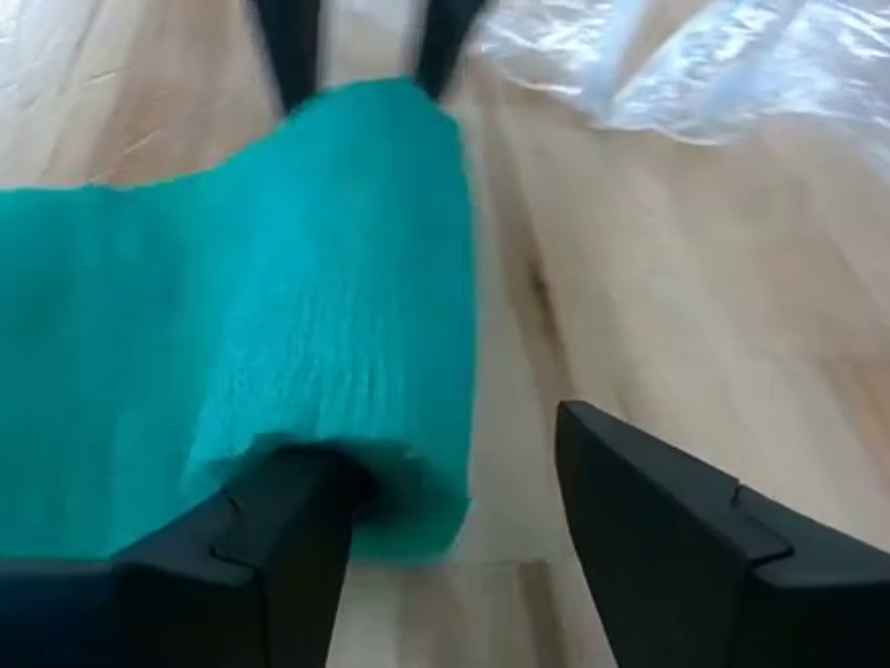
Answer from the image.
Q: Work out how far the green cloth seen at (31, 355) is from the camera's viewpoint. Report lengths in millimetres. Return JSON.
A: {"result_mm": 131}
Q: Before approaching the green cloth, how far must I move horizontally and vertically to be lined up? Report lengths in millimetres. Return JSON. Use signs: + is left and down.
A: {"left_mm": 82, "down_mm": -4}
